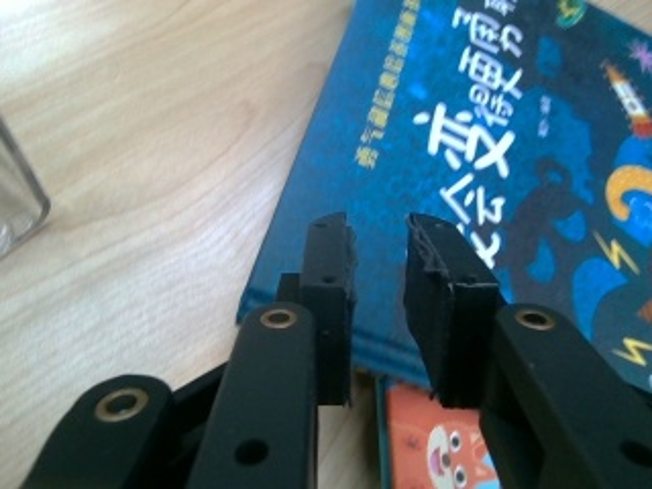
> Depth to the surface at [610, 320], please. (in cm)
15
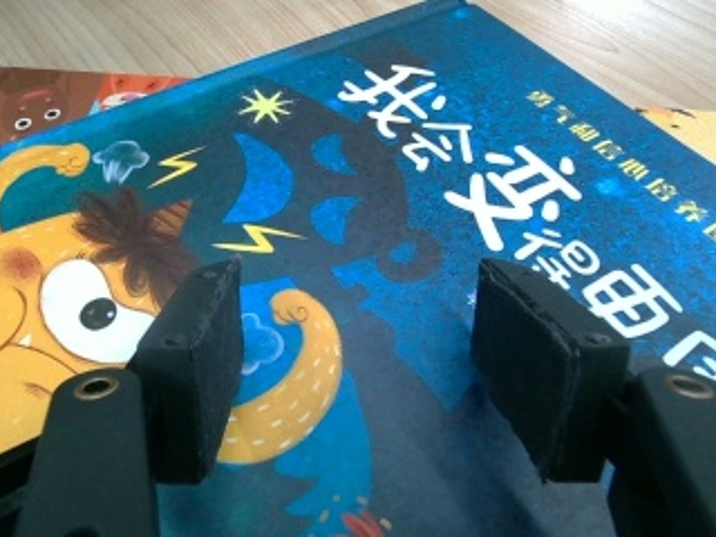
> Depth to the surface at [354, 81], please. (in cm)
16
